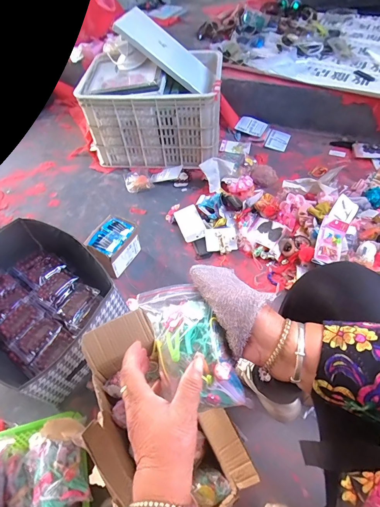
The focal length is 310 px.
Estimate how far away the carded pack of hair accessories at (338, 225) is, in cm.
91.3
